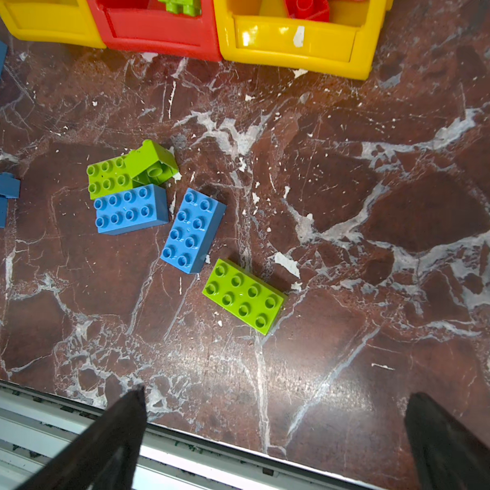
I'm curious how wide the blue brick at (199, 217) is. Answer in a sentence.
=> From the image, the width of the blue brick at (199, 217) is estimated at 3.7 centimetres.
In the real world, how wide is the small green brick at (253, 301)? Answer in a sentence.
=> The breadth of the small green brick at (253, 301) is about 3.4 centimetres.
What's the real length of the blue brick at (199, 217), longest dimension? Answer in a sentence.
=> Tip to tip, the blue brick at (199, 217) measures about 6.2 centimetres.
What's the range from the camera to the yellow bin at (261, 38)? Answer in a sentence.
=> Looking through the camera, the yellow bin at (261, 38) is about 20.9 centimetres away.
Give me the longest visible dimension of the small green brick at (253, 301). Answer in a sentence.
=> Physically, the small green brick at (253, 301) is about 6.4 centimetres in length.
